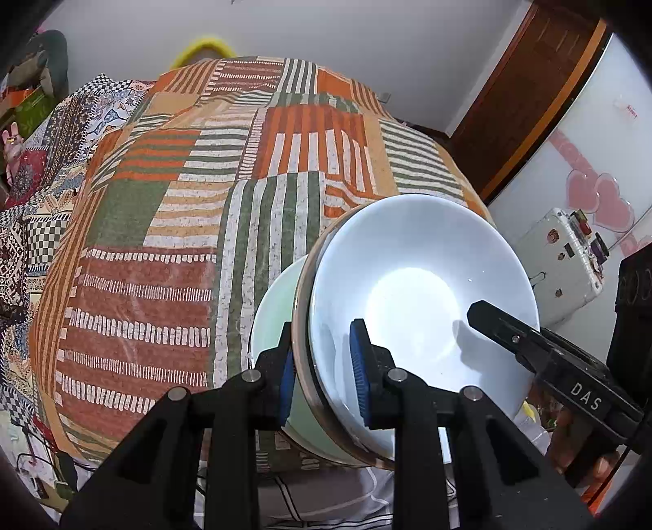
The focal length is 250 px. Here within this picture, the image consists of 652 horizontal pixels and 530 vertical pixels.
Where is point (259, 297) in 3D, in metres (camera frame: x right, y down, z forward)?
(-0.056, 0.028, 0.203)

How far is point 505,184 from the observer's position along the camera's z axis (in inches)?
42.88

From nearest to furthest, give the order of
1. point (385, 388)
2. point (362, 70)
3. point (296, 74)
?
point (385, 388)
point (296, 74)
point (362, 70)

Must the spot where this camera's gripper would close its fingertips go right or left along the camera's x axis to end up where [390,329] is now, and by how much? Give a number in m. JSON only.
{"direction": "right", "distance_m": 0.037}

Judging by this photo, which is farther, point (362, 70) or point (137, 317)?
point (362, 70)

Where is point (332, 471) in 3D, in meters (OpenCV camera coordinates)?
(0.004, 0.168, 0.152)

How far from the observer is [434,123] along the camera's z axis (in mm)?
1902

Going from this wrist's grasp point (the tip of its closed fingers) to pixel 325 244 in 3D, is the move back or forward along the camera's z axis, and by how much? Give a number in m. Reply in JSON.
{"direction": "back", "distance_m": 0.021}

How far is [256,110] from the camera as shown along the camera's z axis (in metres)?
0.346

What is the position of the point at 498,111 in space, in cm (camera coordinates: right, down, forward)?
(138.6, -123.0, 139.1)

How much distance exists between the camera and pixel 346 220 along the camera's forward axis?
116 mm

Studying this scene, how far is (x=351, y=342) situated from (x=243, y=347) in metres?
0.116

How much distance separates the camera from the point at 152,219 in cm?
21.8

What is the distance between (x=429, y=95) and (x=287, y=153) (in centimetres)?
199.2

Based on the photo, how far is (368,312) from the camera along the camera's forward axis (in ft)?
0.458

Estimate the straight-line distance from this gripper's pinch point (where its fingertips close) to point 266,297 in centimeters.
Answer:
7.6

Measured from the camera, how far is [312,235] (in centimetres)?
23.7

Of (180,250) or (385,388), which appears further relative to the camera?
(180,250)

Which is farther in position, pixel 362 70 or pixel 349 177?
pixel 362 70

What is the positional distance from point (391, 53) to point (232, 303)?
182.3cm

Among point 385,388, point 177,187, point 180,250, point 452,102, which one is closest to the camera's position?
point 385,388

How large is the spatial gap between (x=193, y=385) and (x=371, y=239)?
0.568 feet

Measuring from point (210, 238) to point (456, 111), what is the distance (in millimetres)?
2478

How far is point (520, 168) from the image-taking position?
970mm

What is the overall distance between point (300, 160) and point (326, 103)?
0.898ft

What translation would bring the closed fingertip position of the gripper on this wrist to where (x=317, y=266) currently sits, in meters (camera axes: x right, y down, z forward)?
(-0.004, -0.034, -0.027)

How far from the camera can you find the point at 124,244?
196 millimetres
